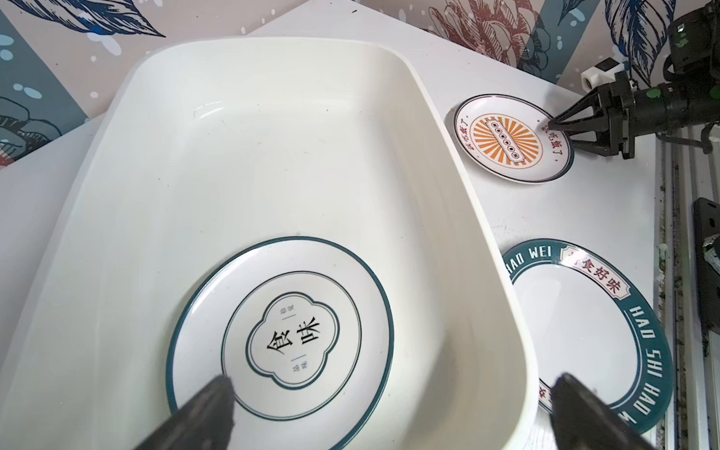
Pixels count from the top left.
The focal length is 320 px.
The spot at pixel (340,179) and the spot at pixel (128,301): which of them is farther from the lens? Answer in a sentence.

For the spot at pixel (340,179) versus the spot at pixel (128,301), the deeper object is the spot at pixel (340,179).

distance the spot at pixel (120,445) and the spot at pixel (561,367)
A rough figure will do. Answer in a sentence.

The distance separating the spot at pixel (120,445) and the spot at pixel (561,367) is roughly 36 centimetres.

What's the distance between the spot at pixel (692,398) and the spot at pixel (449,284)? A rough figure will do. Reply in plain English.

Straight-line distance, the spot at pixel (692,398) to the spot at pixel (449,284): 25 centimetres.

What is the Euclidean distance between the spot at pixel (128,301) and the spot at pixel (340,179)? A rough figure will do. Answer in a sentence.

Measured point to point, the spot at pixel (128,301) and the spot at pixel (340,179) are 23 centimetres apart.

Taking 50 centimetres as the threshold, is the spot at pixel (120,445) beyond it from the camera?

no

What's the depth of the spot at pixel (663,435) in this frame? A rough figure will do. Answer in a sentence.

The spot at pixel (663,435) sits 29 centimetres from the camera.

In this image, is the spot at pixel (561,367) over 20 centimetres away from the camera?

yes

